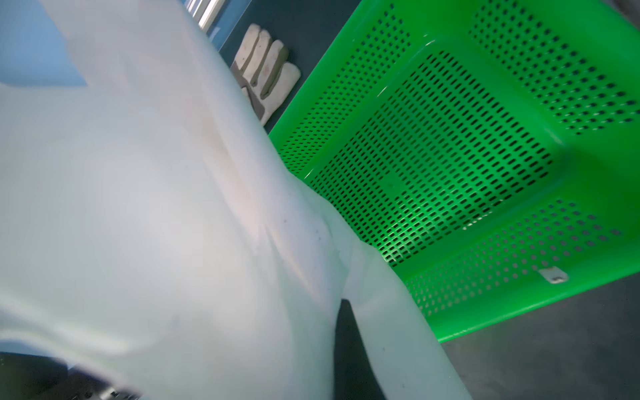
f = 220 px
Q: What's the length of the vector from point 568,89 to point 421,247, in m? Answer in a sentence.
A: distance from point 568,89 to point 421,247 is roughly 0.196 m
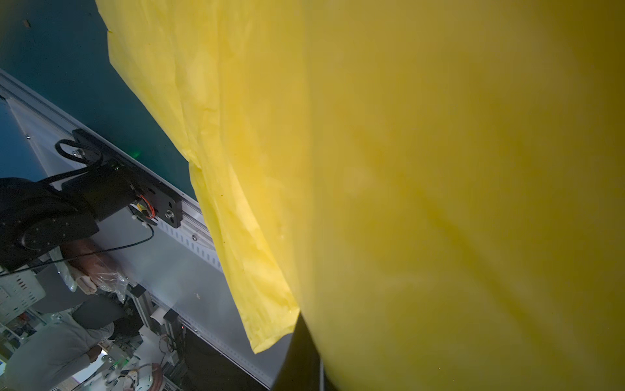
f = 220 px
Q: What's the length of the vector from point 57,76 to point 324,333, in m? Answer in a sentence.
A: distance from point 57,76 to point 324,333 is roughly 0.442 m
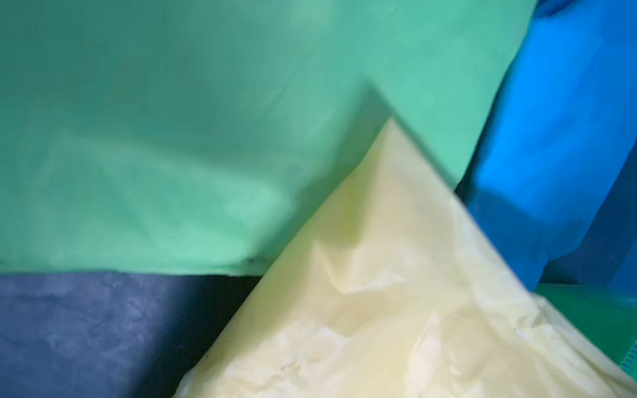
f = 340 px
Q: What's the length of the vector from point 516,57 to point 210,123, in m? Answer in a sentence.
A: distance from point 516,57 to point 210,123 is roughly 0.148 m
